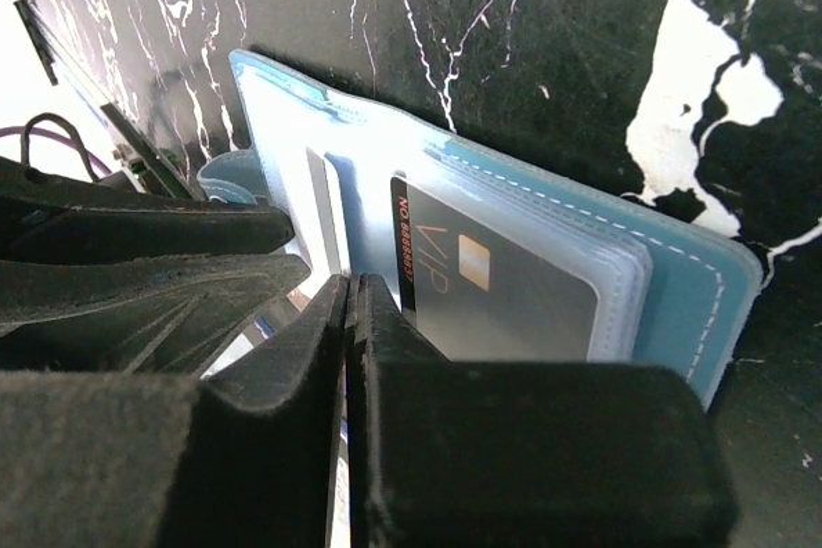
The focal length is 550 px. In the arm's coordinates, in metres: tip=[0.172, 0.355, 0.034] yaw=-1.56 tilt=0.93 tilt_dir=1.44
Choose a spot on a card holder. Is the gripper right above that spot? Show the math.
Card holder: at (676, 313)
Spot straight below the gripper: (393, 258)
Offset right in the picture ~ 0.067 m
Offset up in the picture ~ 0.043 m (measured in the arm's xy plane; from this camera angle, the point appears below the landing spot)
Picture right, in the arm's axes = (cos(yaw), sin(yaw)) = (cos(-1.56), sin(-1.56)) = (0.011, -1.000)
Picture up, in the arm's axes = (-sin(yaw), cos(yaw)) = (1.000, 0.011)
Move = offset right * picture right + offset up * picture up = 0.067 * (0.011, -1.000) + 0.043 * (1.000, 0.011) = (0.044, -0.067) m
New position = tip + move = (0.172, 0.355) + (0.044, -0.067) = (0.216, 0.288) m
Distance to move = sqrt(0.044**2 + (-0.067)**2) = 0.080 m
Lined up (within 0.02 m)? 0.080 >= 0.02, so no
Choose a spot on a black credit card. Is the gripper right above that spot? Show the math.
Black credit card: at (479, 295)
Spot straight below the gripper: (393, 258)
Offset right in the picture ~ 0.031 m
Offset up in the picture ~ 0.014 m (measured in the arm's xy plane; from this camera angle, the point appears below the landing spot)
Picture right, in the arm's axes = (cos(yaw), sin(yaw)) = (cos(-1.56), sin(-1.56)) = (0.011, -1.000)
Picture up, in the arm's axes = (-sin(yaw), cos(yaw)) = (1.000, 0.011)
Move = offset right * picture right + offset up * picture up = 0.031 * (0.011, -1.000) + 0.014 * (1.000, 0.011) = (0.014, -0.031) m
New position = tip + move = (0.172, 0.355) + (0.014, -0.031) = (0.186, 0.324) m
Distance to move = sqrt(0.014**2 + (-0.031)**2) = 0.034 m
Lined up (within 0.02 m)? 0.034 >= 0.02, so no
